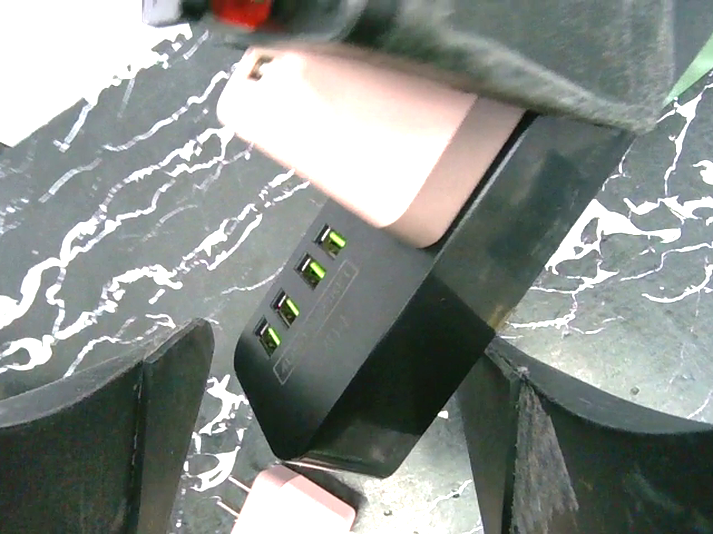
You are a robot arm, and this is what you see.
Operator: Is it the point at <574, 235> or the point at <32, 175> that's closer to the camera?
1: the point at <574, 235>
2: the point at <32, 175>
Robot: 1
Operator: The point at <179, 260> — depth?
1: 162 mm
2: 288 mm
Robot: 2
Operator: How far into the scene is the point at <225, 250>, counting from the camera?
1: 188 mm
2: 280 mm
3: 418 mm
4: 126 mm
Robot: 2
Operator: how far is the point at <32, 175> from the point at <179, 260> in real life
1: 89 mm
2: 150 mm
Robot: 2
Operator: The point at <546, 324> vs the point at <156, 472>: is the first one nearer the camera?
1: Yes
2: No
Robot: 2
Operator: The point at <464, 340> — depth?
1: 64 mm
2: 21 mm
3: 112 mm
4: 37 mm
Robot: 3
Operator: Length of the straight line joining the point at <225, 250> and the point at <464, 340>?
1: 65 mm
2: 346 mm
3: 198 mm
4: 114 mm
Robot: 3
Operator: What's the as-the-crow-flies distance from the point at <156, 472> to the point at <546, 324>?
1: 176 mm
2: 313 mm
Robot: 1
